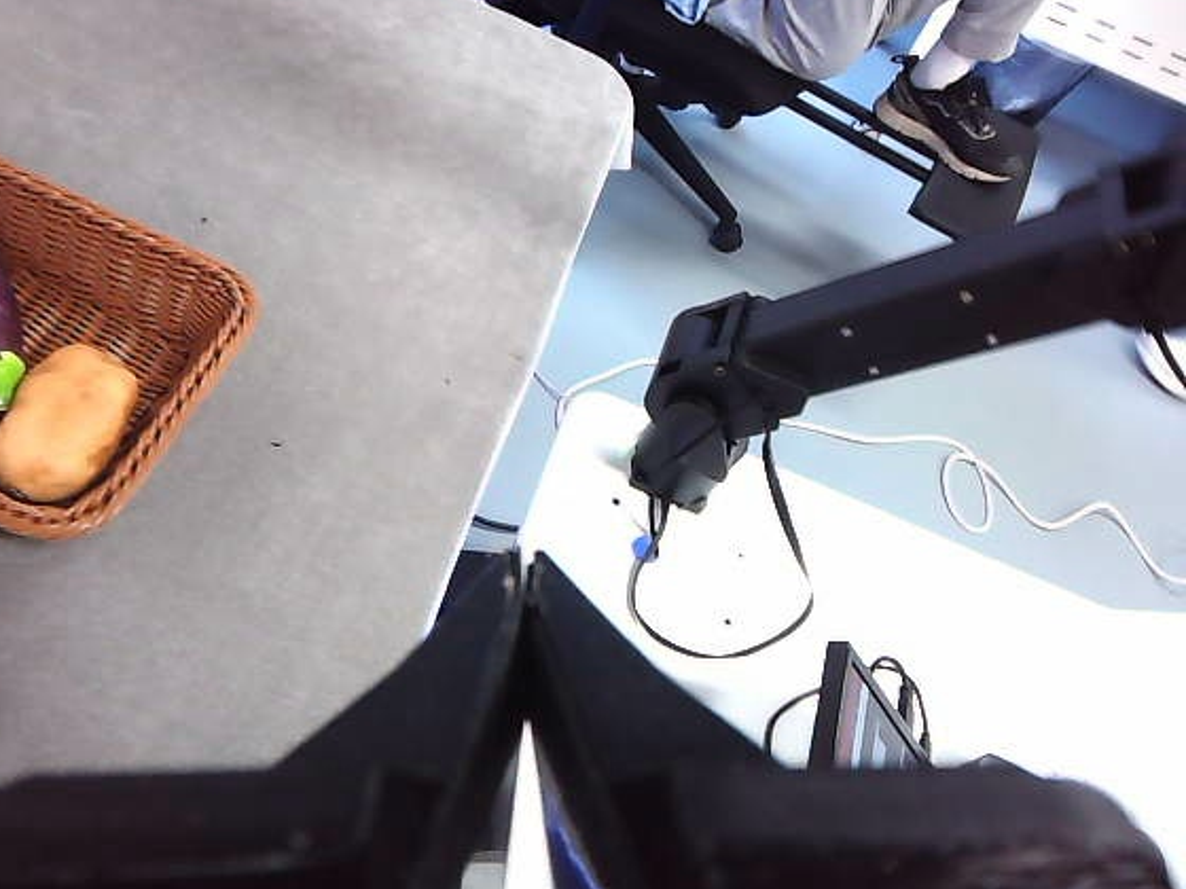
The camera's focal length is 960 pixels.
**The potato: how wide?**
About 56 millimeters

**How far back from the lens is the basket?**
About 589 millimeters

**How long is the potato?**
About 89 millimeters

